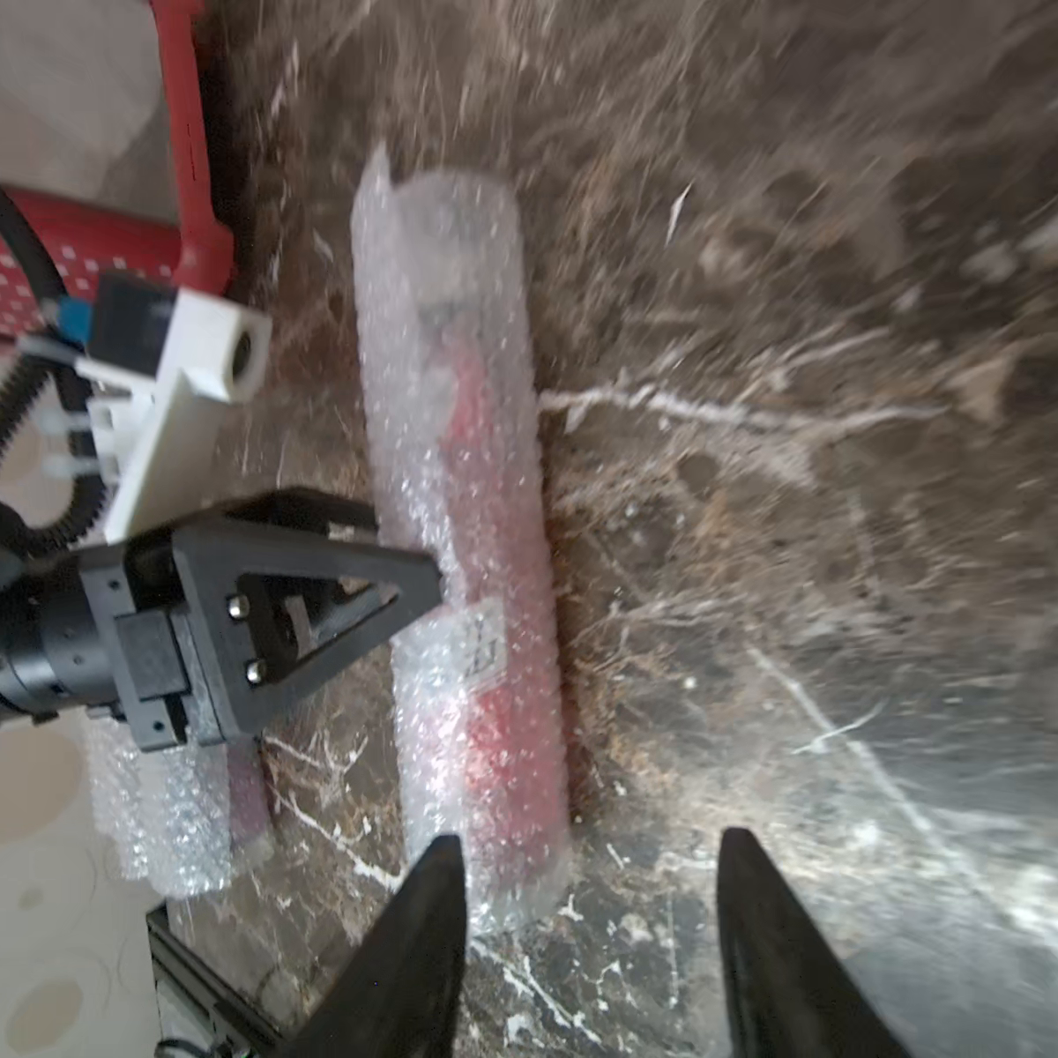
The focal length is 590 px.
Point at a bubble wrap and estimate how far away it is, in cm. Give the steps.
Location: (436, 233)
Edge pixels: (395, 546), (543, 532)
Span in the image = √((543 − 395)² + (546 − 532)²) = 149 px
Physical span ≈ 5.5 cm
Depth = focal length × physical span ÷ span in the image = 590 × 5.5 ÷ 149 = 21.8 cm
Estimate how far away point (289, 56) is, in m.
0.348
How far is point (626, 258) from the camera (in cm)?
21.8
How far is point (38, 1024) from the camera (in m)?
0.605
